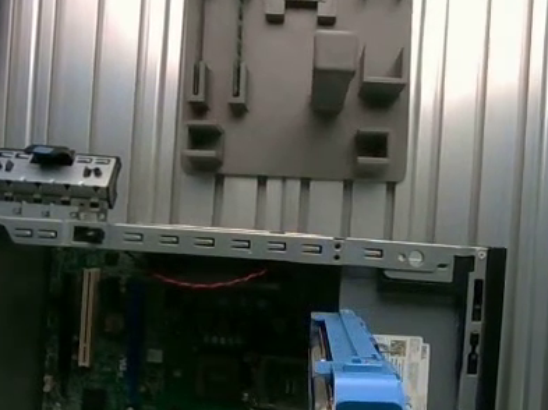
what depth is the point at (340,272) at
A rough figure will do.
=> Close to 35 cm.
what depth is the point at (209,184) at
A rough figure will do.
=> Close to 52 cm.
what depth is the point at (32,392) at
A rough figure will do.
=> Close to 49 cm.
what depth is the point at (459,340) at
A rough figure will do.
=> Close to 34 cm.
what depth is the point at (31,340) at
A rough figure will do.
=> Close to 48 cm.
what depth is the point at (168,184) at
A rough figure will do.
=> Close to 52 cm.
